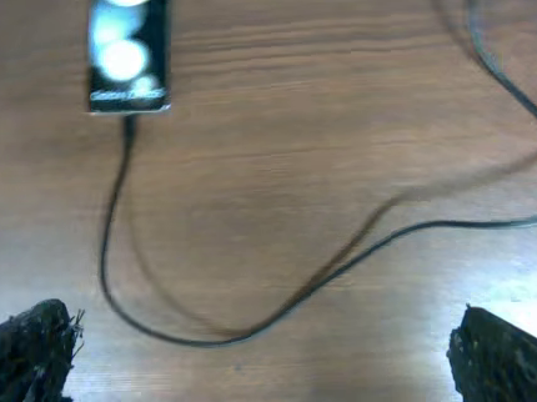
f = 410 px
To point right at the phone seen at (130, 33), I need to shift 117 mm to the left and 40 mm up.
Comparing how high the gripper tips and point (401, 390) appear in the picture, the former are higher.
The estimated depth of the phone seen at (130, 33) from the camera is 339 mm.
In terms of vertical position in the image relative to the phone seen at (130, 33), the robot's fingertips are further down.
